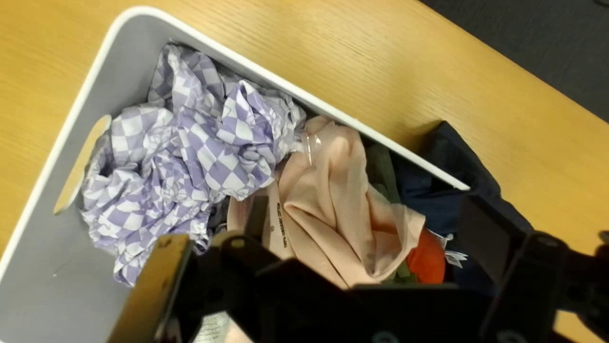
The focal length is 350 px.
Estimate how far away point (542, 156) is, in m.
0.479
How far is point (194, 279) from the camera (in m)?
0.108
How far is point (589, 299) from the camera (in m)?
0.113
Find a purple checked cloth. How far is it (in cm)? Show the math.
Pixel: (191, 148)
Opposite edges: (111, 122), (221, 200)
Size in pixels = √((221 − 111)² + (200 − 122)²) = 135 px
Physical size ≈ 11.6 cm
Depth = focal length × physical size / size in pixels = 350 × 11.6 / 135 = 30.1 cm
